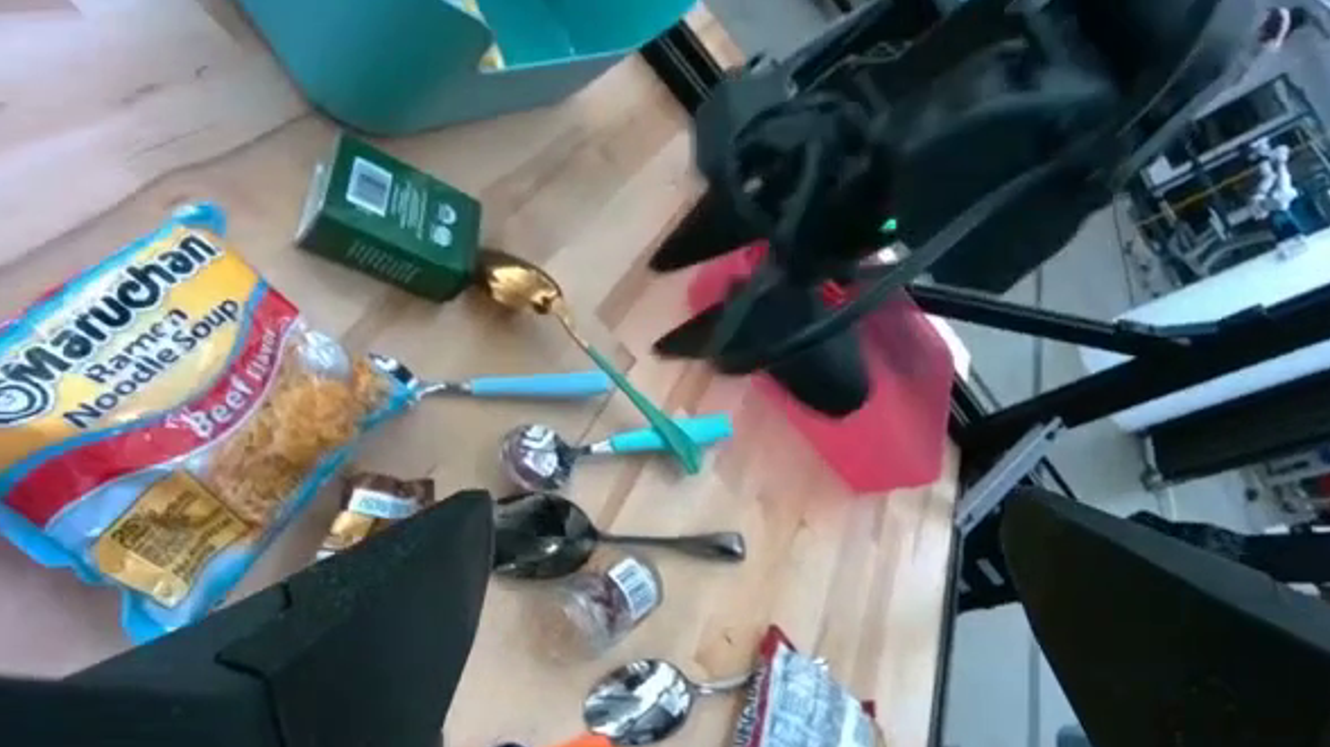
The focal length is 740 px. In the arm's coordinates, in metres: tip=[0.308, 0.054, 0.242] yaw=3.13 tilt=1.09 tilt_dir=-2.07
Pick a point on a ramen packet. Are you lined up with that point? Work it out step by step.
Ramen packet: at (148, 417)
Going straight down, the gripper lands at: (253, 707)
Gap right in the picture ≈ -0.069 m
Gap up in the picture ≈ 0.081 m
Picture right, in the arm's axes = (cos(yaw), sin(yaw)) = (cos(3.13), sin(3.13)) = (-1.000, 0.012)
Picture up, in the arm's axes = (-sin(yaw), cos(yaw)) = (-0.012, -1.000)
Move = gap right × picture right + gap up × picture up = -0.069 × (-1.000, 0.012) + 0.081 × (-0.012, -1.000) = (0.068, -0.082) m
Goal = tip + move = (0.308, 0.054) + (0.068, -0.082) = (0.376, -0.028) m
Length of the move = √(0.068² + (-0.082)²) = 0.107 m
Lined up (within 0.02 m)? 0.107 ≥ 0.02, so no
